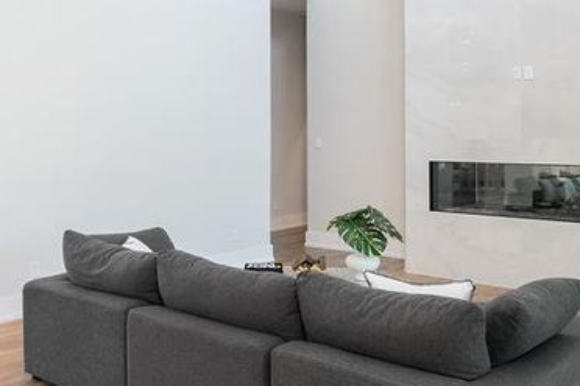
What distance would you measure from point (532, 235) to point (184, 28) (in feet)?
11.4

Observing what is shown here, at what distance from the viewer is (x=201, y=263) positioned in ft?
10.6

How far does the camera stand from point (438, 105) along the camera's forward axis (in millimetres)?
6460

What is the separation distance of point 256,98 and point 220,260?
166 centimetres

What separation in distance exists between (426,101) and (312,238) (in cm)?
237

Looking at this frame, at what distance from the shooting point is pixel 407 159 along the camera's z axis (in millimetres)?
6692

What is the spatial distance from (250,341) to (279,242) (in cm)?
556

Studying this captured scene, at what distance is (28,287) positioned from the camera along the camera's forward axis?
376cm

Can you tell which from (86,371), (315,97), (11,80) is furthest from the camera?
(315,97)

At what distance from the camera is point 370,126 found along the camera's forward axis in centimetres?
755

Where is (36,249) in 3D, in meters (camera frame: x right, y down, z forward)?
(-1.90, 0.42, 5.28)

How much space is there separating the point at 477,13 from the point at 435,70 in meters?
0.62

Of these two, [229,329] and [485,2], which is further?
[485,2]

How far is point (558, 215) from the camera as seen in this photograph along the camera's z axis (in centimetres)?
608

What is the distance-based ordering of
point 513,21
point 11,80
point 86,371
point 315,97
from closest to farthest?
1. point 86,371
2. point 11,80
3. point 513,21
4. point 315,97

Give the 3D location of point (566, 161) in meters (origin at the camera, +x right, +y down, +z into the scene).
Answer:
(2.20, -0.28, 5.95)

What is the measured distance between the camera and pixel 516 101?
609 centimetres

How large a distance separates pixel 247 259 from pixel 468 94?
266 cm

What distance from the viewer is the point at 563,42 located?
5.81 metres

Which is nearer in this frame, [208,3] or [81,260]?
[81,260]

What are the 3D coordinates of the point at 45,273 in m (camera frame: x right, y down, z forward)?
(-1.84, 0.59, 5.35)

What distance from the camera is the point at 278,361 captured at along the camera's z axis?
2.75 metres
